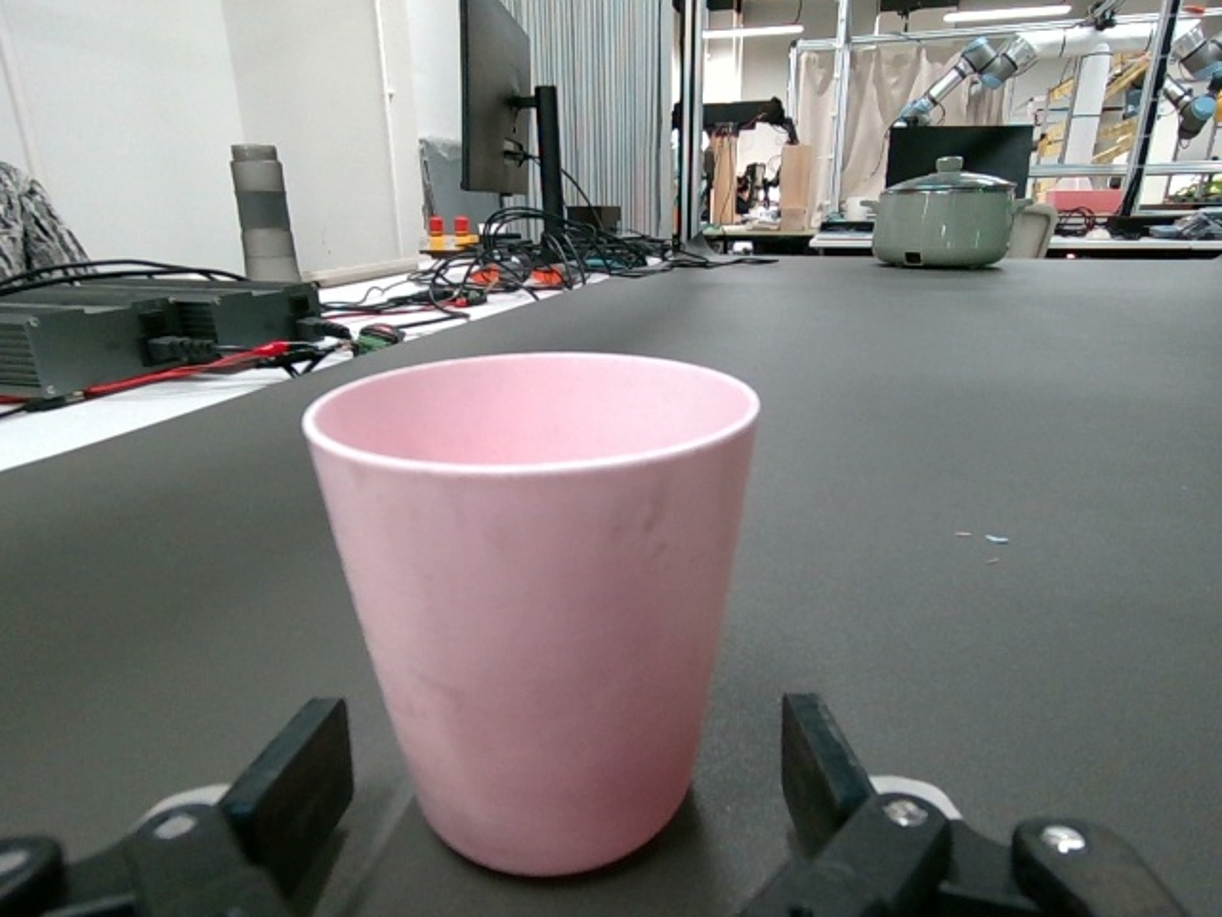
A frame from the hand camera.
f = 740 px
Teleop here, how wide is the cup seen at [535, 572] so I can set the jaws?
~60 millimeters
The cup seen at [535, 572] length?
~100 millimeters
